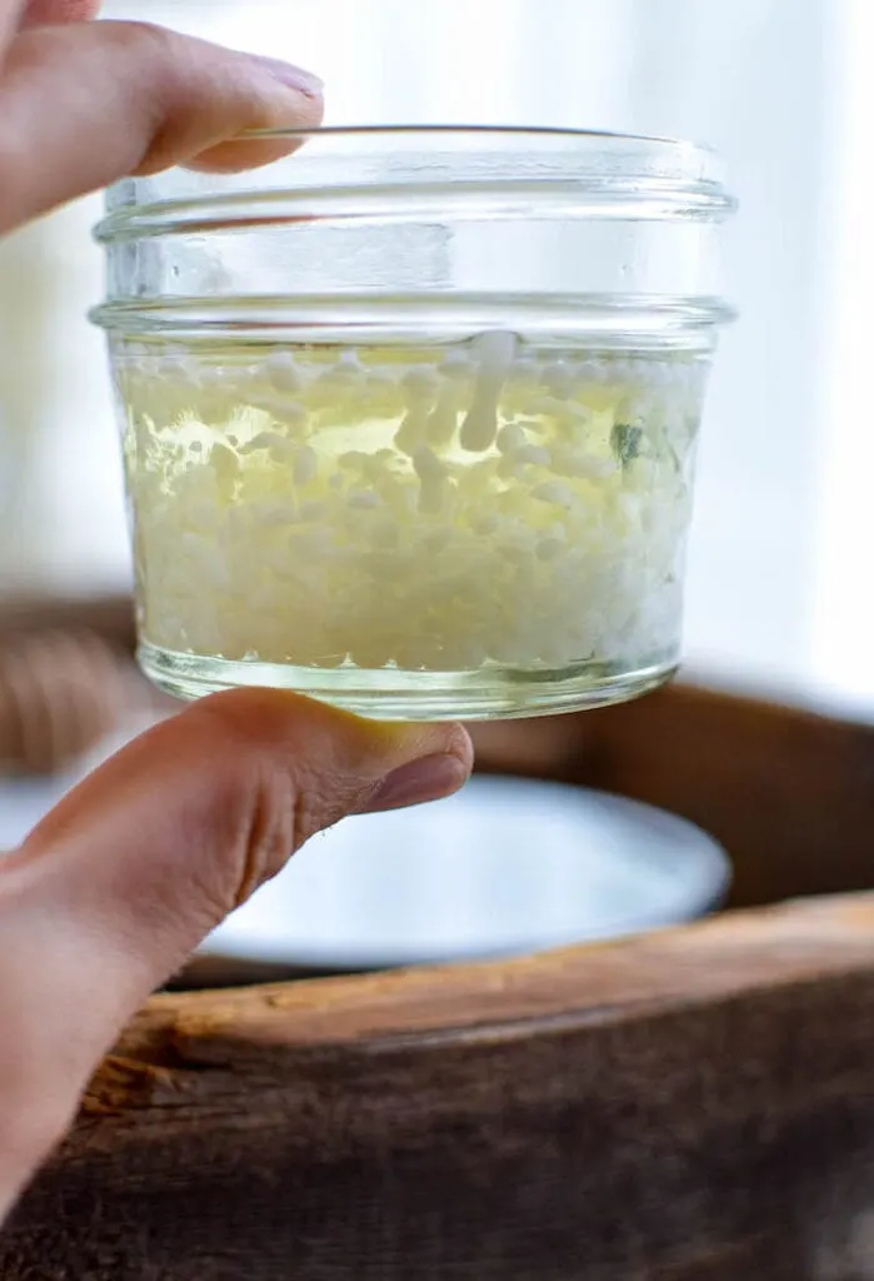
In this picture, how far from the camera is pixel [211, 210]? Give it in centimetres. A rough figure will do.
24 cm

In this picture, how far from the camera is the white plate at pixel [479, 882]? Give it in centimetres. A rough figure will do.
48 cm

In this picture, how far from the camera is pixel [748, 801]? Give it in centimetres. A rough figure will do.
53 cm

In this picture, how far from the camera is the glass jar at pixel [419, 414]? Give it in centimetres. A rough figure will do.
23 cm

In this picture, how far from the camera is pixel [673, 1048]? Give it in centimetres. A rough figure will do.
29 cm

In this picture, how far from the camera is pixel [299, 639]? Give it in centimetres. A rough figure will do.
23 cm

